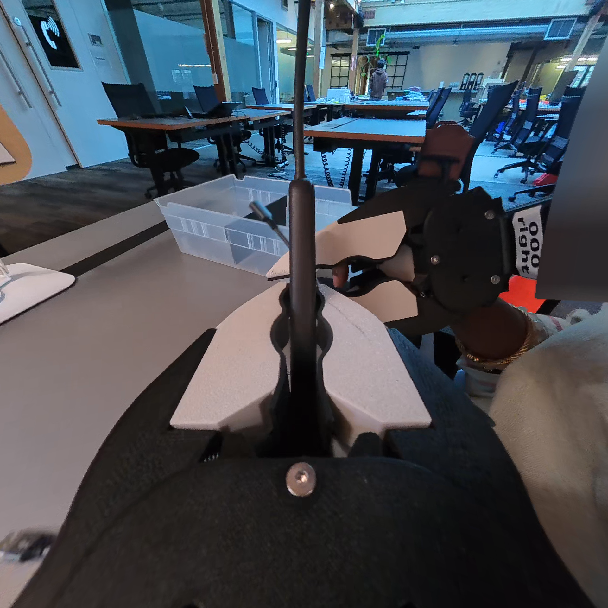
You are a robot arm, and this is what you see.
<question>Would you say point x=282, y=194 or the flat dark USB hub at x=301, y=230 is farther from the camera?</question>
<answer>point x=282, y=194</answer>
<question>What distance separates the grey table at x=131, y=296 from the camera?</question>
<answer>0.391 m</answer>
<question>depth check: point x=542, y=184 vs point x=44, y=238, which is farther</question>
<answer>point x=542, y=184</answer>
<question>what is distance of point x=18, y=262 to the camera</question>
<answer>0.465 m</answer>
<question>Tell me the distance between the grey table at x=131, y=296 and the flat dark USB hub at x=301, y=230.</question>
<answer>0.388 m</answer>
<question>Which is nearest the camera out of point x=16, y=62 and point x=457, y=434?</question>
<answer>point x=457, y=434</answer>
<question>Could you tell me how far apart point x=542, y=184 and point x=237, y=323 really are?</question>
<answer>4.104 m</answer>
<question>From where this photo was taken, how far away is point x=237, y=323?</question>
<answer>0.097 m</answer>
